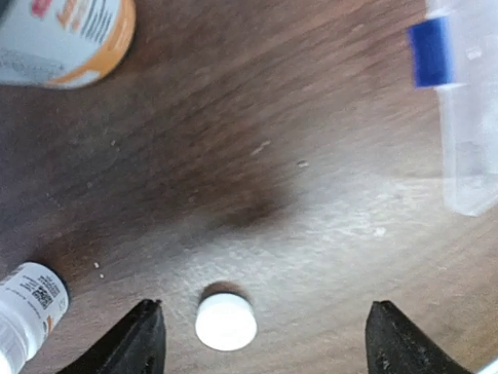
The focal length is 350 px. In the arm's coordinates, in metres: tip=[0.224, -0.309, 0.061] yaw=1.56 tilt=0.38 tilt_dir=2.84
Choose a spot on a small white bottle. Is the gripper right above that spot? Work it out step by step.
Small white bottle: pixel (1, 334)
Going straight down, the gripper lands at: (252, 254)
Gap right in the picture ≈ -0.097 m
Gap up in the picture ≈ -0.017 m
Picture right, in the arm's axes = (cos(yaw), sin(yaw)) = (cos(1.56), sin(1.56)) = (0.011, 1.000)
Picture up, in the arm's axes = (-sin(yaw), cos(yaw)) = (-1.000, 0.011)
Move = gap right × picture right + gap up × picture up = -0.097 × (0.011, 1.000) + (-0.017) × (-1.000, 0.011) = (0.016, -0.097) m
New position = tip + move = (0.224, -0.309) + (0.016, -0.097) = (0.240, -0.406) m
Length of the move = √(0.016² + (-0.097)²) = 0.098 m
Lined up (within 0.02 m)? 0.098 ≥ 0.02, so no
